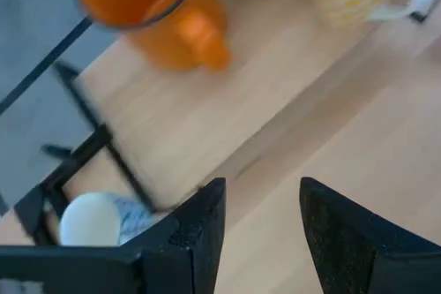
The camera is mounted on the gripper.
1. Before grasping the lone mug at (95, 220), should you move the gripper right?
No
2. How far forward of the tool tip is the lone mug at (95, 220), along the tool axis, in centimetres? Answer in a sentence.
Measured along the approach axis, the fingertips are short of the lone mug at (95, 220) by 18.4 cm.
